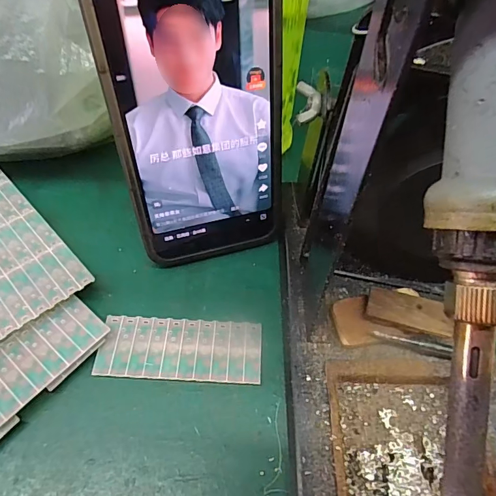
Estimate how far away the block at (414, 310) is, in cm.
20.0
